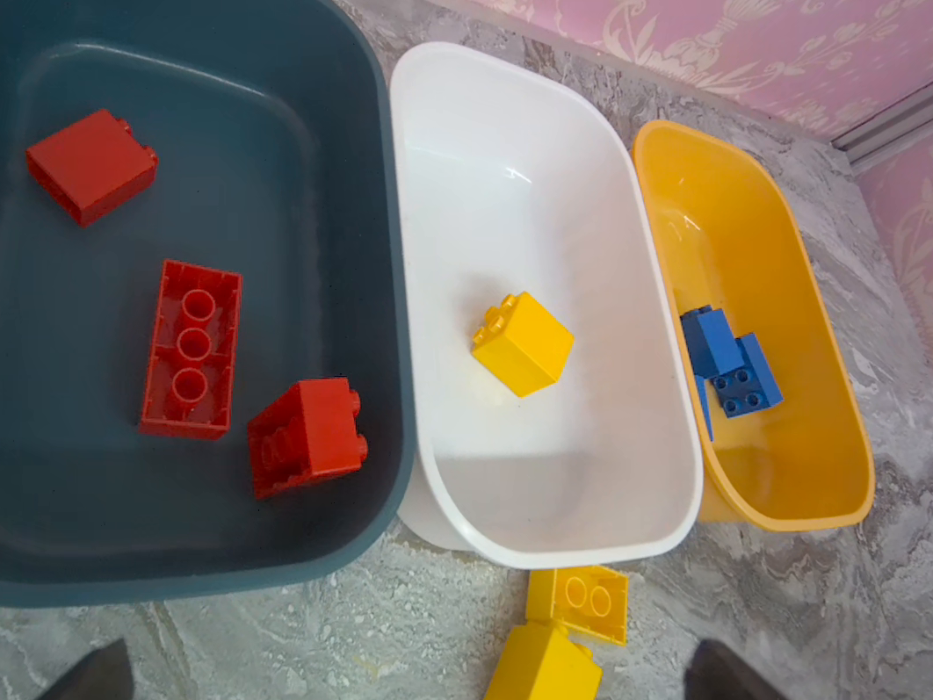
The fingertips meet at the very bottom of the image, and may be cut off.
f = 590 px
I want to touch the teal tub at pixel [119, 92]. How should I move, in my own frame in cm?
left by 13.3; up by 5.8; forward by 23.8

